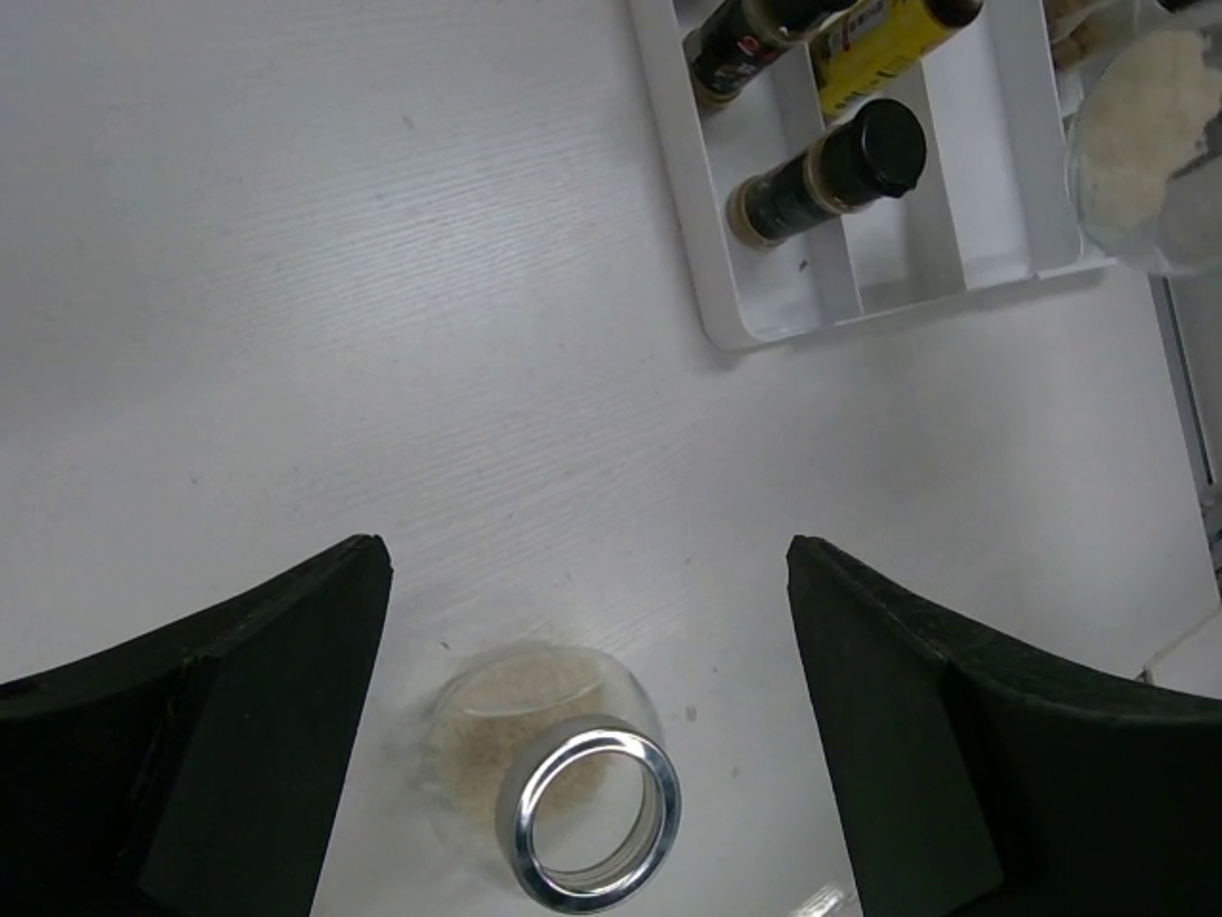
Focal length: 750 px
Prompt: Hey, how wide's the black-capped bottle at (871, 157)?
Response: about 3.5 cm

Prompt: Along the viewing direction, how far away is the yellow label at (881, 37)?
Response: about 35.2 cm

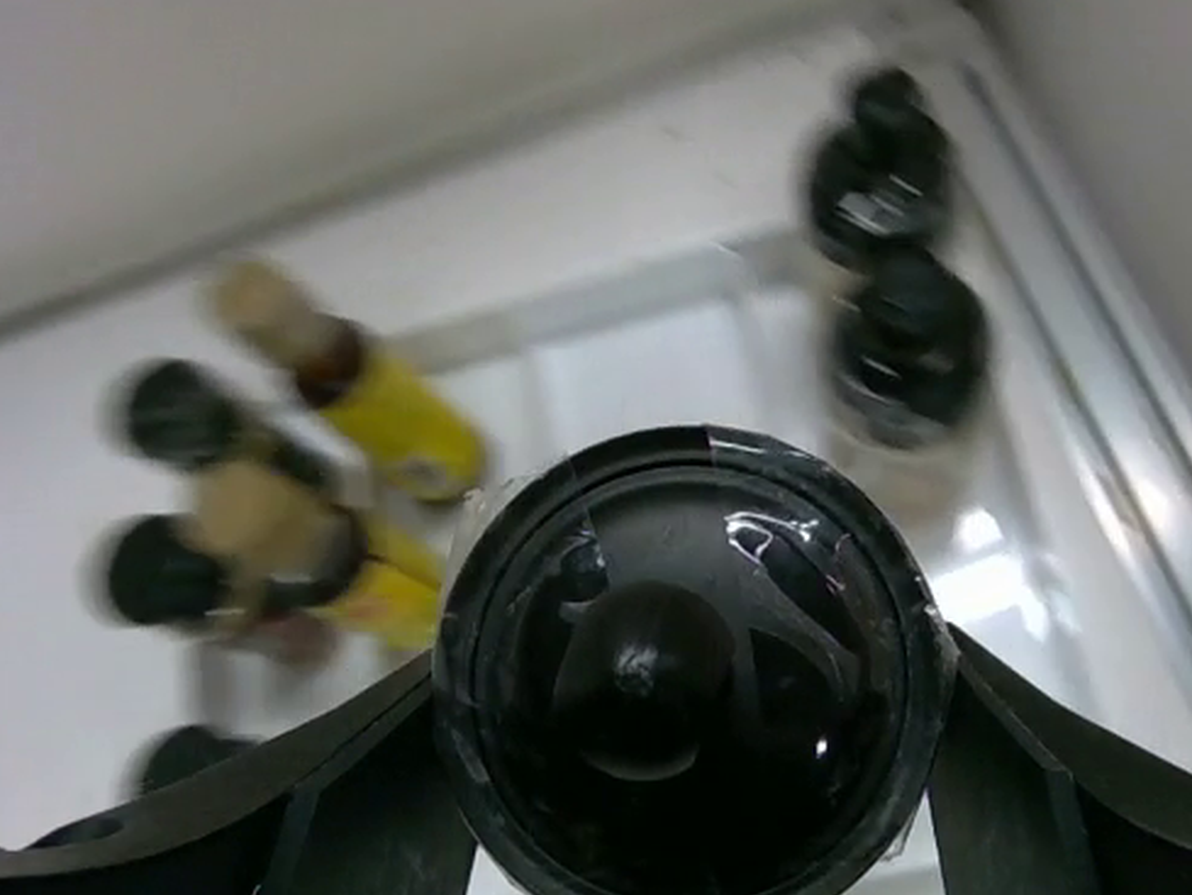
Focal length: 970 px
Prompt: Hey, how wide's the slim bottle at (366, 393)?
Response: about 3.4 cm

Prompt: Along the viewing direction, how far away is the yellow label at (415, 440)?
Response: about 37.7 cm

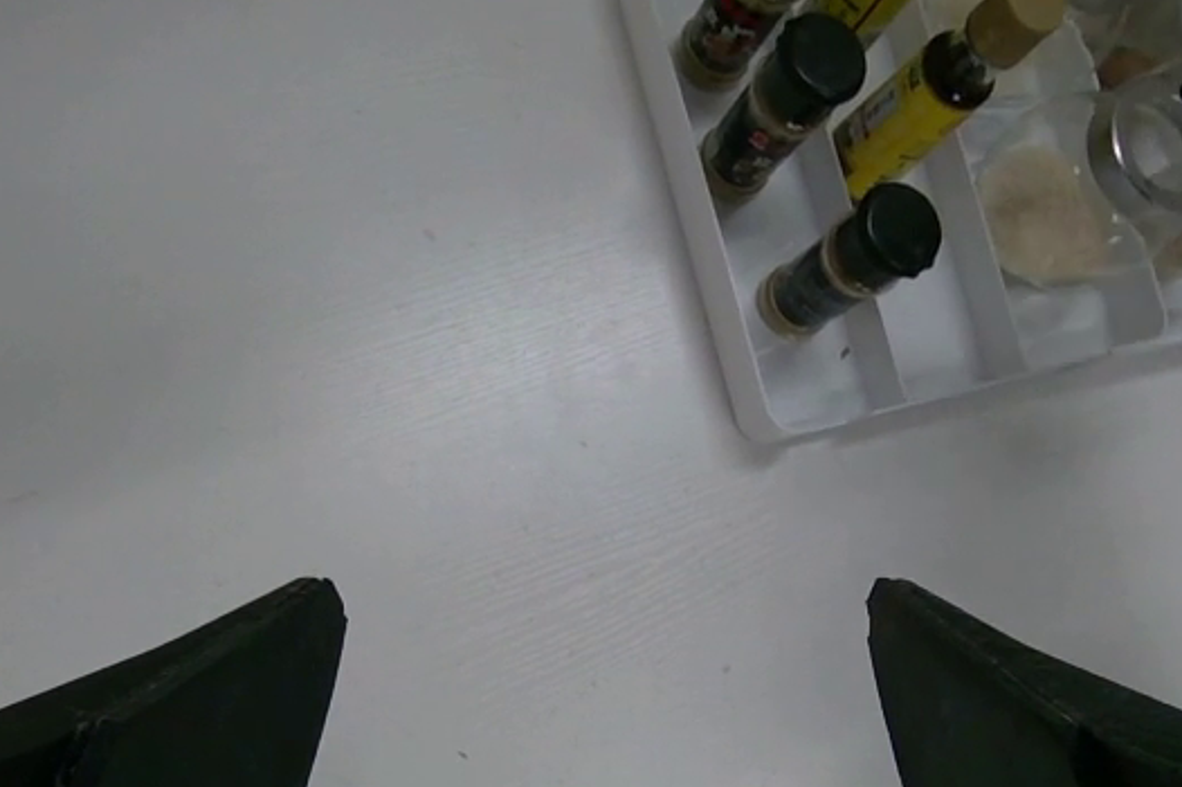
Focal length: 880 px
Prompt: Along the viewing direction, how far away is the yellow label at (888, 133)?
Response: about 41.9 cm

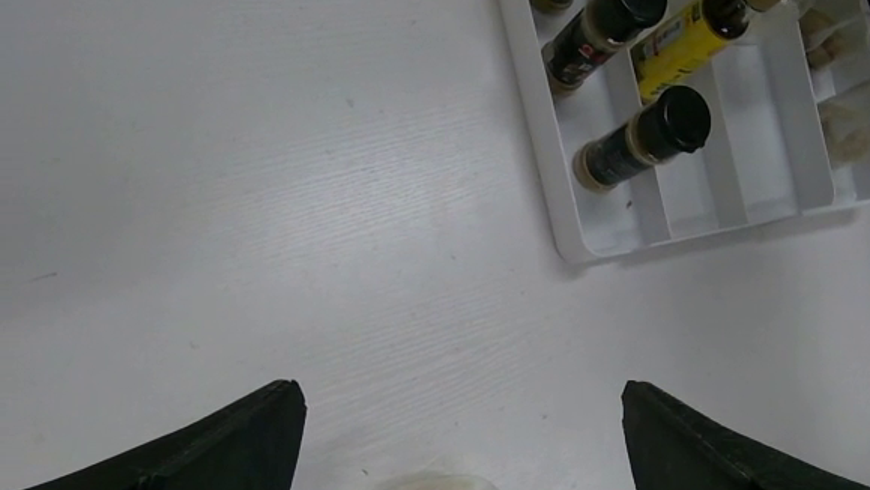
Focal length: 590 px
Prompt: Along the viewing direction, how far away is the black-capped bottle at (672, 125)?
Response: about 35.4 cm

